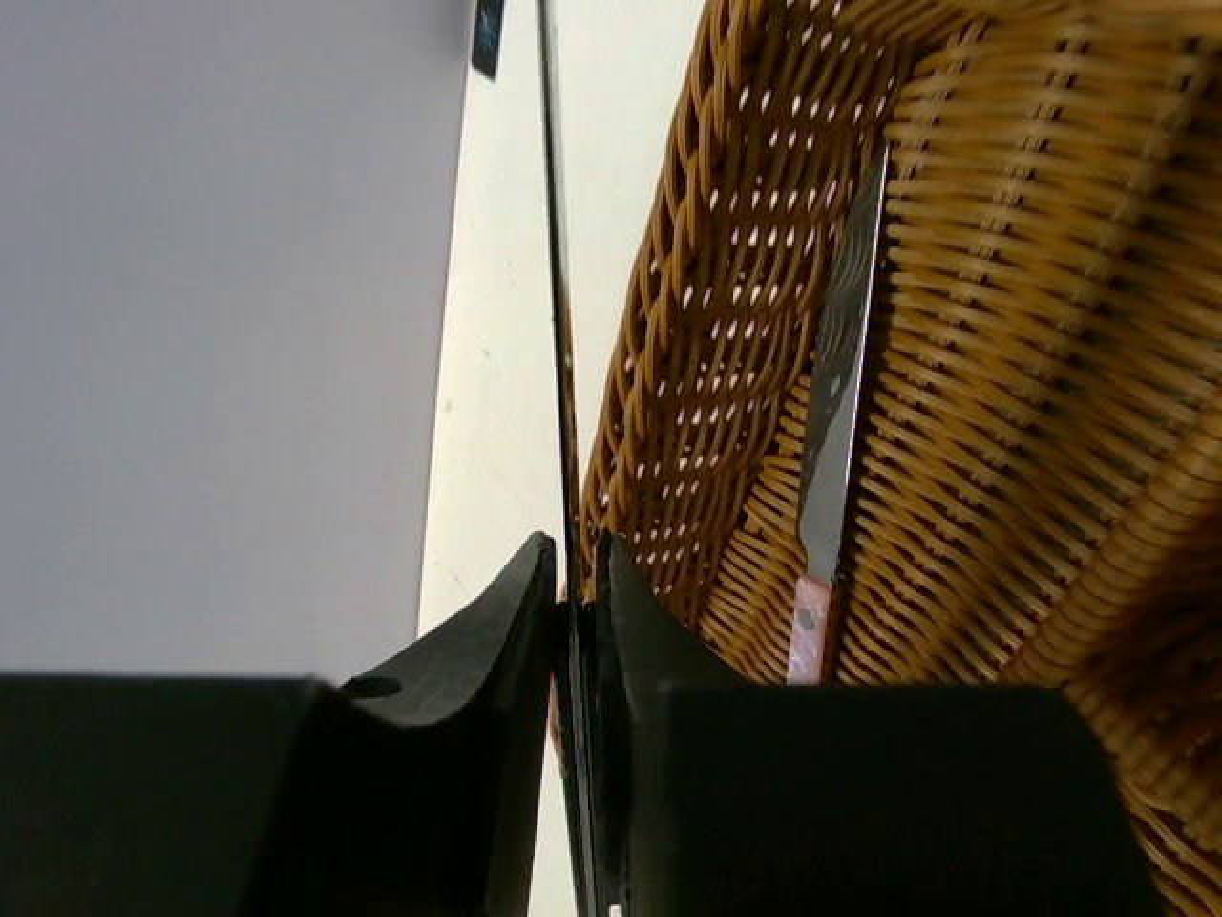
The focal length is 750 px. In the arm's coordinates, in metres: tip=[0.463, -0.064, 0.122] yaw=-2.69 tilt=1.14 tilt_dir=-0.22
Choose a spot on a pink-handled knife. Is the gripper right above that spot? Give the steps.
Pink-handled knife: pixel (835, 409)
Going straight down, the gripper lands at: (910, 481)
Offset right in the picture ≈ -0.025 m
Offset up in the picture ≈ 0.015 m
Picture right, in the arm's axes = (cos(yaw), sin(yaw)) = (cos(-2.69), sin(-2.69)) = (-0.900, -0.436)
Picture up, in the arm's axes = (-sin(yaw), cos(yaw)) = (0.436, -0.900)
Move = offset right × picture right + offset up × picture up = -0.025 × (-0.900, -0.436) + 0.015 × (0.436, -0.900) = (0.029, -0.003) m
Goal = tip + move = (0.463, -0.064) + (0.029, -0.003) = (0.492, -0.067) m
Length of the move = √(0.029² + (-0.003)²) = 0.029 m
Lined up (within 0.02 m)? 0.029 ≥ 0.02, so no
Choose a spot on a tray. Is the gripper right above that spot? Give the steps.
Tray: pixel (736, 287)
Going straight down, the gripper lands at: (910, 481)
Offset right in the picture ≈ -0.040 m
Offset up in the picture ≈ 0.049 m
Picture right, in the arm's axes = (cos(yaw), sin(yaw)) = (cos(-2.69), sin(-2.69)) = (-0.900, -0.436)
Picture up, in the arm's axes = (-sin(yaw), cos(yaw)) = (0.436, -0.900)
Move = offset right × picture right + offset up × picture up = -0.040 × (-0.900, -0.436) + 0.049 × (0.436, -0.900) = (0.057, -0.027) m
Goal = tip + move = (0.463, -0.064) + (0.057, -0.027) = (0.520, -0.091) m
Length of the move = √(0.057² + (-0.027)²) = 0.063 m
Lined up (within 0.02 m)? 0.063 ≥ 0.02, so no
